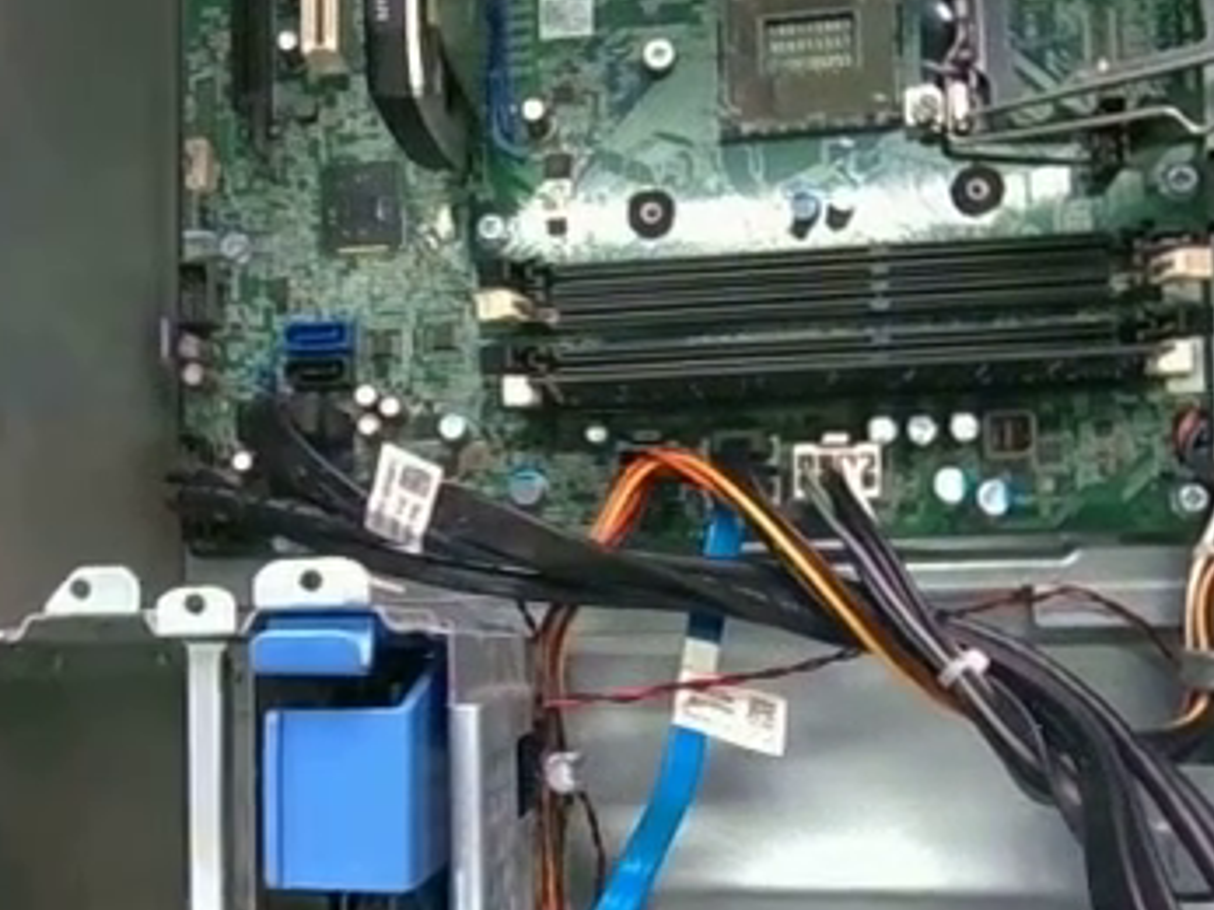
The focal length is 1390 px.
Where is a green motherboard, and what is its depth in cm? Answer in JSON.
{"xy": [711, 229], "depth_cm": 33.3}
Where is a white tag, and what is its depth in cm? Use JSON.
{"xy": [407, 477], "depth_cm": 27.0}
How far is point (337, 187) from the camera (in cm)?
35.1
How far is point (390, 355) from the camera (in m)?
0.35
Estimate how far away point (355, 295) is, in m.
0.35
